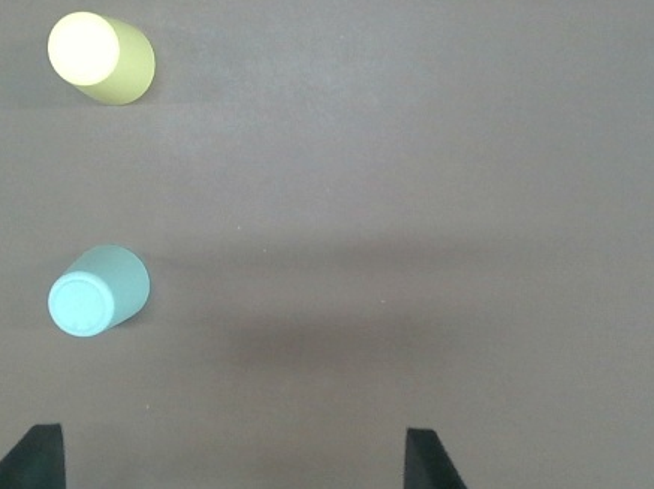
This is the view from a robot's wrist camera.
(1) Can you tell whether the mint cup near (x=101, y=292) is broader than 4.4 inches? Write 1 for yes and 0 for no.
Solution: 0
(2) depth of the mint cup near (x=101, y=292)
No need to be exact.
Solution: 19 inches.
